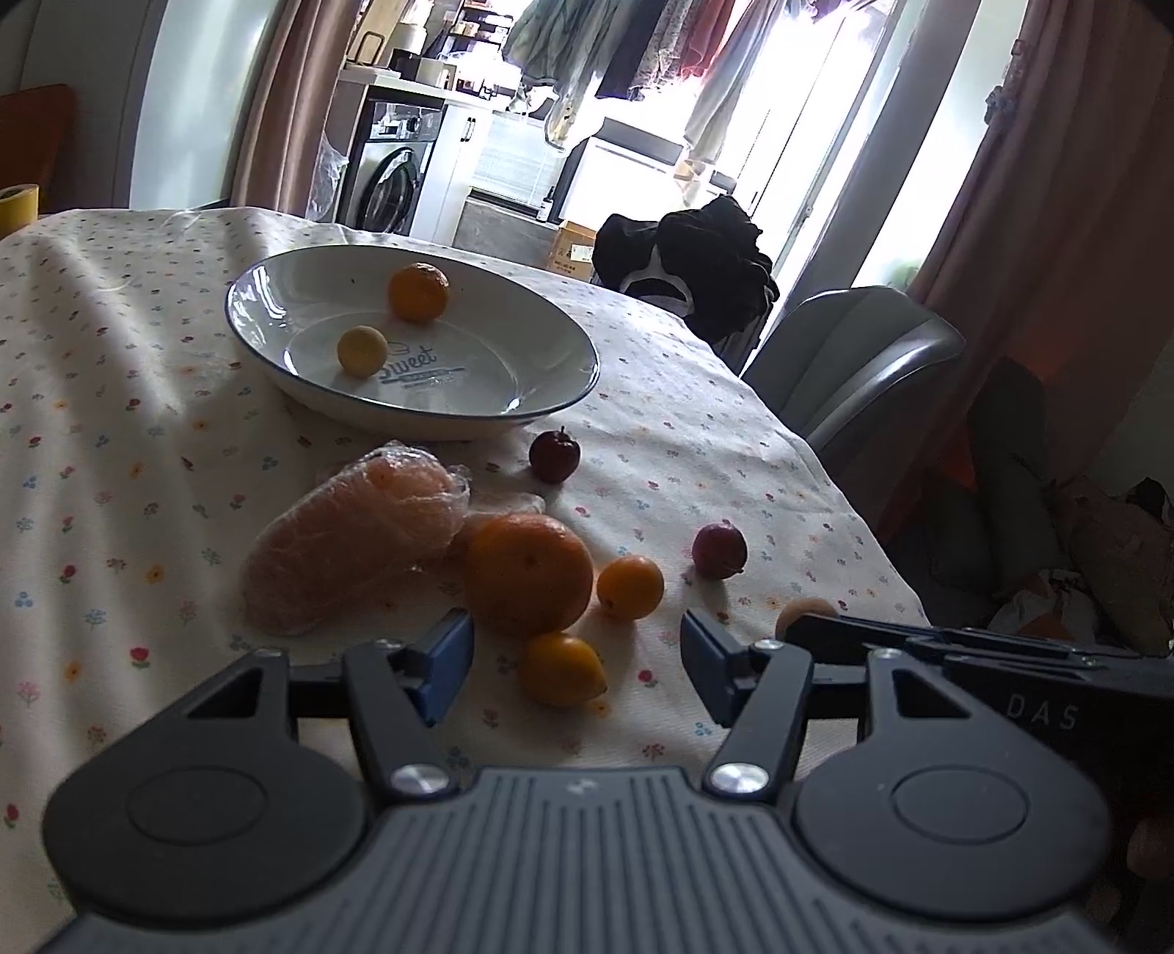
Rotating the image by a half turn, which half holds the wrapped fruit at [352, 539], left or right? Answer: right
Going left to right through the image, is the wrapped fruit at [352, 539] the first of the wrapped fruit at [352, 539] and the yellow fruit at [561, 668] you would count? Answer: yes
